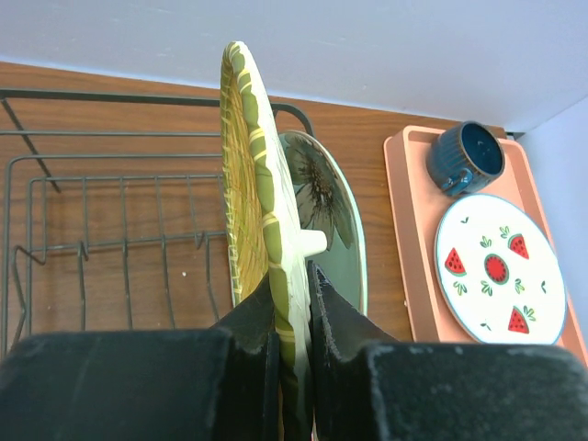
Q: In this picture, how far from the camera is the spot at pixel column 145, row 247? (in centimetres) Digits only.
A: 34
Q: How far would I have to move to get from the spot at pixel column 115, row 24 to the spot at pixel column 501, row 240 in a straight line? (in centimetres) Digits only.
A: 50
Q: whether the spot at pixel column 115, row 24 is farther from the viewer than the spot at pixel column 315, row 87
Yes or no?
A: No
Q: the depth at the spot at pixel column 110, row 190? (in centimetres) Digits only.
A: 34
